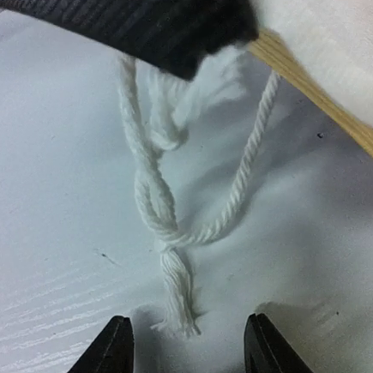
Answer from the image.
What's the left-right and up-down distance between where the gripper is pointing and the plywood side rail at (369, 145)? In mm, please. Right: 52 mm, then up: 64 mm.
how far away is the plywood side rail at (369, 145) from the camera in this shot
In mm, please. 74 mm.
